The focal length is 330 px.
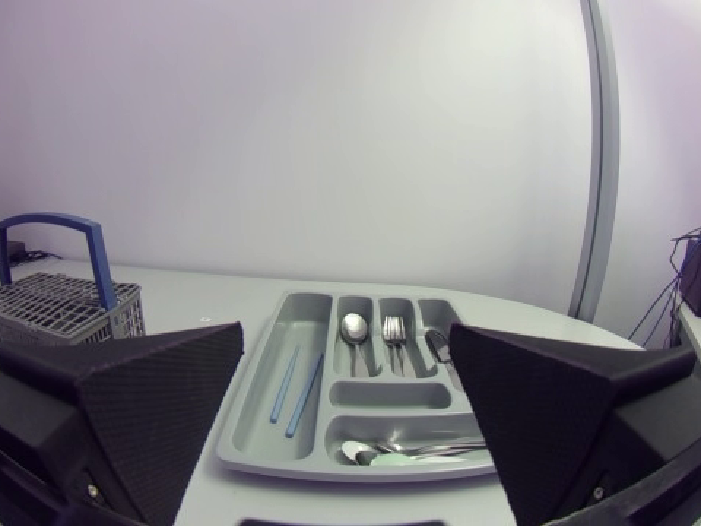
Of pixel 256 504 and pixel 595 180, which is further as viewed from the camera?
pixel 595 180

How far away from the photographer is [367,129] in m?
0.727

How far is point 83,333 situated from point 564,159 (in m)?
1.056

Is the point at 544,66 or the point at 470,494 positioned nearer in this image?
the point at 470,494

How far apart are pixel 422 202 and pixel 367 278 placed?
232mm

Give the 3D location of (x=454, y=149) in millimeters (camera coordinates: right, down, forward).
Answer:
(254, -273, 746)

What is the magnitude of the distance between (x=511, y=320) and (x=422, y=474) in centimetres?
46.5

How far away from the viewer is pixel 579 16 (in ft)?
2.051

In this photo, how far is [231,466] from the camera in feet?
0.737

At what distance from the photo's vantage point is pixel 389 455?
28.0 centimetres

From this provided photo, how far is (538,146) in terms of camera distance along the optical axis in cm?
74.6

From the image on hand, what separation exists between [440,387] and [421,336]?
0.484 feet

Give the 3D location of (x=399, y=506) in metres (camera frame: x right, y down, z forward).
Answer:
(0.041, 0.205, 0.222)

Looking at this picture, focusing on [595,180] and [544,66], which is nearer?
[595,180]

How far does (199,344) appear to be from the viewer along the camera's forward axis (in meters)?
0.073

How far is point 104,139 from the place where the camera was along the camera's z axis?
2.275ft

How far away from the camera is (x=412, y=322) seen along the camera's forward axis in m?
0.512

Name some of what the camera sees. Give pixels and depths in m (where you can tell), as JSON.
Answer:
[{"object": "basket", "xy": [54, 304]}, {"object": "organizer", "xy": [247, 433], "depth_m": 0.285}]
